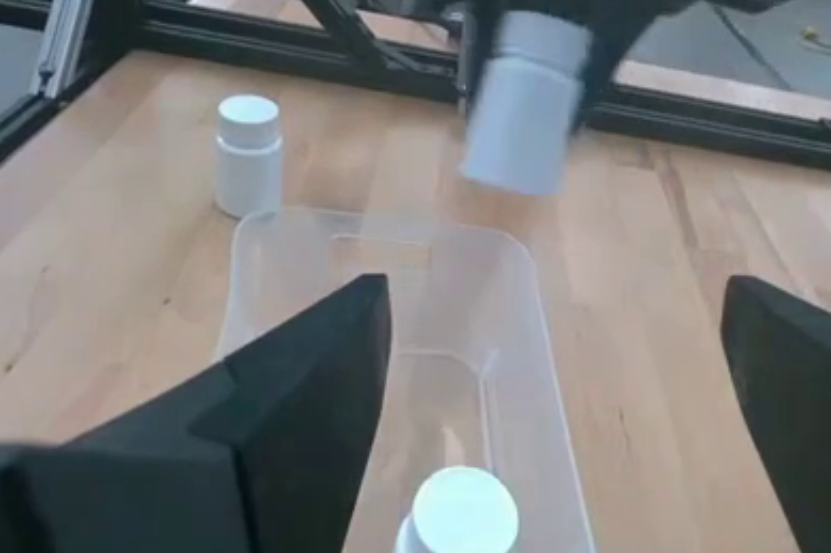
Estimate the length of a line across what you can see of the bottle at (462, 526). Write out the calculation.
Physical span ≈ 3.9 cm
Endpoints: (402, 526), (518, 526)
Span in pixels = 518 − 402 = 116 px
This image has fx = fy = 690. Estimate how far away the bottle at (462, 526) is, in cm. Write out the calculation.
Depth = focal length × physical span / span in pixels = 690 × 3.9 / 116 = 23.2 cm
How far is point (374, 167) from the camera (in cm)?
52.0
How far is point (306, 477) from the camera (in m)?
0.070
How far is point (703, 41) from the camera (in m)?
3.889
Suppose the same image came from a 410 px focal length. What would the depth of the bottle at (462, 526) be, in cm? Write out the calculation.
Depth = focal length × physical span / span in pixels = 410 × 3.9 / 116 = 13.8 cm
